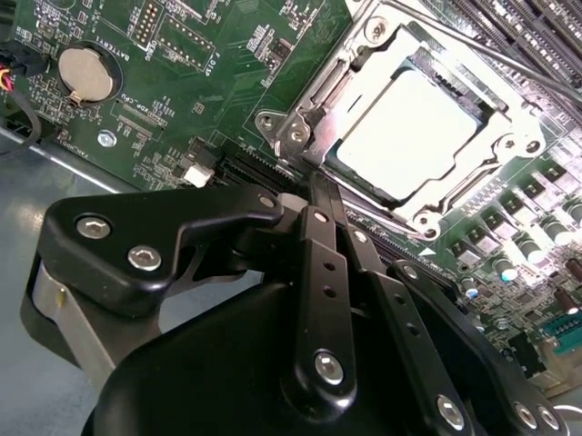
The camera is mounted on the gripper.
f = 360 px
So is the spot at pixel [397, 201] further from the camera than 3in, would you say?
Yep
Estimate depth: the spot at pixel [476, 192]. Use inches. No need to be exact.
6
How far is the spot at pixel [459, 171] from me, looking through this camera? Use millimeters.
148
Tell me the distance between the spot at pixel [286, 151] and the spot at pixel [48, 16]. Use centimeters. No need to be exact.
10
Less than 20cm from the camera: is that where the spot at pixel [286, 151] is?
Yep
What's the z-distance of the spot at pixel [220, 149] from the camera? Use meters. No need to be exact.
0.14
